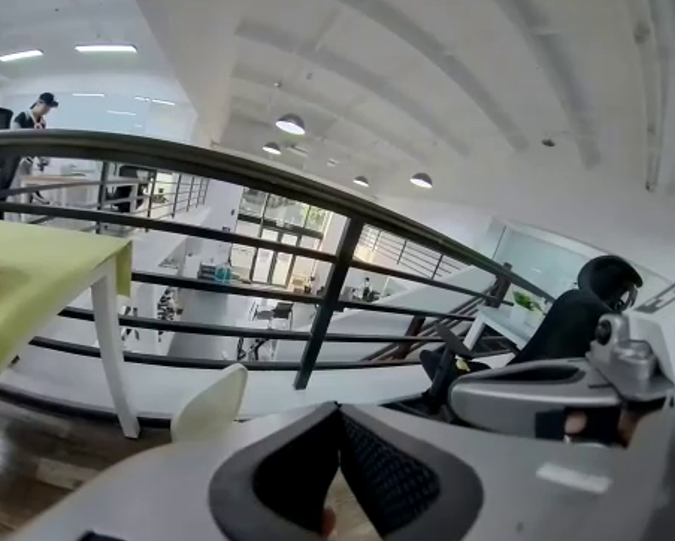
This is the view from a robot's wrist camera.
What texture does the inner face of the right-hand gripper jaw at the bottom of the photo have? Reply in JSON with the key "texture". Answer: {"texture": "bumpy grid"}
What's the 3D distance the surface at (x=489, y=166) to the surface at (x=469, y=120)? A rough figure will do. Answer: ~1.3 m.
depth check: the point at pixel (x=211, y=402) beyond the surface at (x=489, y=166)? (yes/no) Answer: No.
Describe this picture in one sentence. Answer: A tilted wide-angle view from an upper level of a bright, white office looks past a dark railing to the floor below, with gripper jaws in the foreground, a green-topped table on the left and a black office chair on the right.
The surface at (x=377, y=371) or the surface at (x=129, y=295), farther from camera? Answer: The surface at (x=377, y=371).
